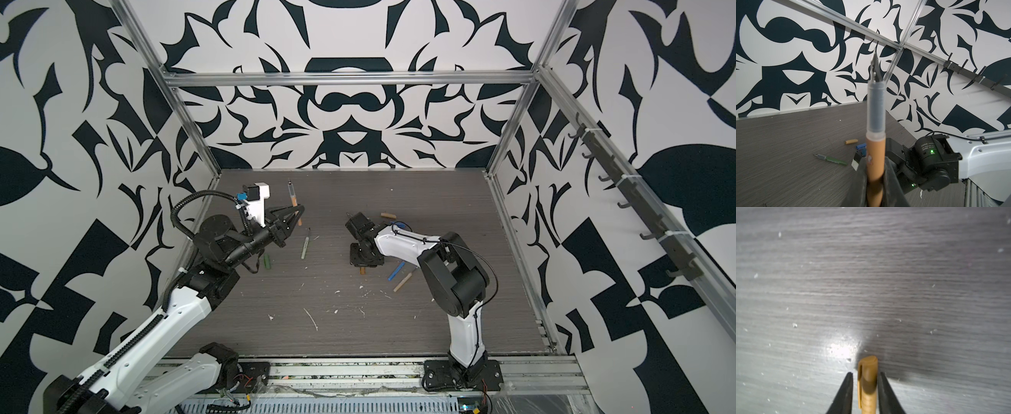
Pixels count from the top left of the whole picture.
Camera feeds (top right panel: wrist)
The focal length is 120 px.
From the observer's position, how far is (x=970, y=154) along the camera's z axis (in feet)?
0.681

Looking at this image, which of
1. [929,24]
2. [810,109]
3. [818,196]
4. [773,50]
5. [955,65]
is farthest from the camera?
[929,24]

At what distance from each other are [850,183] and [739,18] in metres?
0.551

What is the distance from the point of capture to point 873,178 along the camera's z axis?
0.074m

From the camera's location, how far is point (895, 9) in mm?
611

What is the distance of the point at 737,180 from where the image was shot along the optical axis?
0.956 ft

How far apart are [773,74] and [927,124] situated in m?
0.832

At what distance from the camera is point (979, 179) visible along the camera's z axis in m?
0.621

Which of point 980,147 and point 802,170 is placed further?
point 802,170

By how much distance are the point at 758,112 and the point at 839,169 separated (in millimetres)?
389

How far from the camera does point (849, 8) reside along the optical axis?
462 millimetres

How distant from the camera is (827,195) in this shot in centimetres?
34.0

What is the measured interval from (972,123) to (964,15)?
1.739 feet

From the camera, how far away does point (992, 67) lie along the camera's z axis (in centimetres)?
53.5

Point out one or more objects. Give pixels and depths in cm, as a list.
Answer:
- ochre-brown pen [876, 157]: 7.0 cm
- dark green pen [833, 159]: 41.9 cm
- blue cap [861, 146]: 51.5 cm
- tan cap [850, 141]: 51.0 cm

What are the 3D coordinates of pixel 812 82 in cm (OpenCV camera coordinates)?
(-29.0, -9.3, 54.3)

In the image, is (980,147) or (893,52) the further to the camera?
(893,52)

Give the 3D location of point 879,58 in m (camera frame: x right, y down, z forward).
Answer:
(0.041, -0.283, 0.755)
